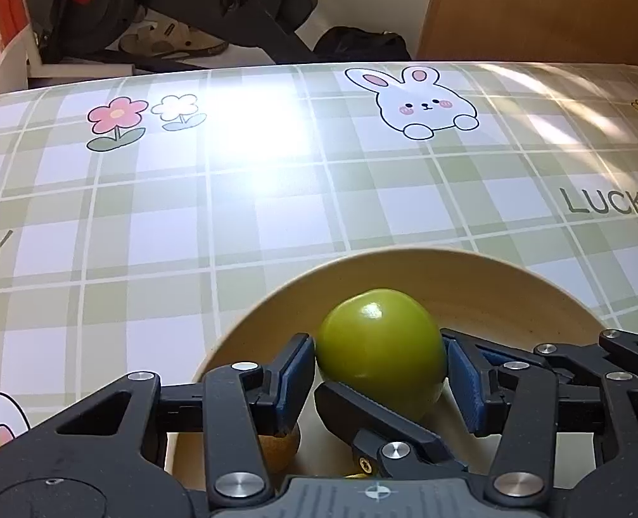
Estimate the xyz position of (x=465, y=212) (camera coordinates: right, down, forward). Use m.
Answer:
(0.078, -0.024, 0.242)

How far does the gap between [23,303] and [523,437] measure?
0.702 feet

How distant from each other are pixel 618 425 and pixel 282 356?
0.282ft

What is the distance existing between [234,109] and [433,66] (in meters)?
0.156

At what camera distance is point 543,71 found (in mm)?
347

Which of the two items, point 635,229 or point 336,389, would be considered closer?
point 336,389

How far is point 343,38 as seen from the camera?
1.041 meters

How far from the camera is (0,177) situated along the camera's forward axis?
23.3cm

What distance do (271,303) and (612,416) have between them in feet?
0.414

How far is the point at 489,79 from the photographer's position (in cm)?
32.4

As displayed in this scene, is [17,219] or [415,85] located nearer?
[17,219]

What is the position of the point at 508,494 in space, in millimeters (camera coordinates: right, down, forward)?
(26, 34, 57)

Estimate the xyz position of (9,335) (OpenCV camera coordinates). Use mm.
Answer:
(-144, 37, 183)

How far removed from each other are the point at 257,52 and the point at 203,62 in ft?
0.491

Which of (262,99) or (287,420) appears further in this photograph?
(262,99)

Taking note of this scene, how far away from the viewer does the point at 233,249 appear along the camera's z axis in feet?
0.720

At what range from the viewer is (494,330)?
0.633 ft

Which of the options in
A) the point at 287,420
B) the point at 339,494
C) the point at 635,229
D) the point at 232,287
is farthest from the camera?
the point at 635,229

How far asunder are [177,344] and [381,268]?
9.0 cm

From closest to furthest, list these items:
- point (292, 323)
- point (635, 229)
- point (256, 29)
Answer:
point (292, 323) < point (635, 229) < point (256, 29)

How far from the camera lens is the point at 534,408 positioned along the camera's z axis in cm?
8.0

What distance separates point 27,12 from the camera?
803 mm

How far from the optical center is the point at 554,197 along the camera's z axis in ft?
0.833
